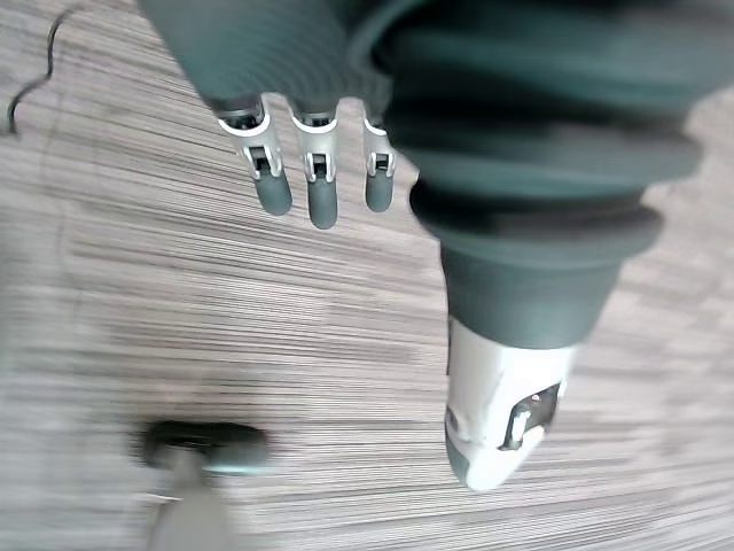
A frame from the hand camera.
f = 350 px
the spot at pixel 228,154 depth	22.7 inches
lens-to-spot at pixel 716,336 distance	44.5 inches
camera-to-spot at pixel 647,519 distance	37.5 inches
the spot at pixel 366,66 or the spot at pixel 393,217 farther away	The spot at pixel 393,217
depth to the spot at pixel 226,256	22.6 inches
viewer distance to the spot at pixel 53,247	19.1 inches
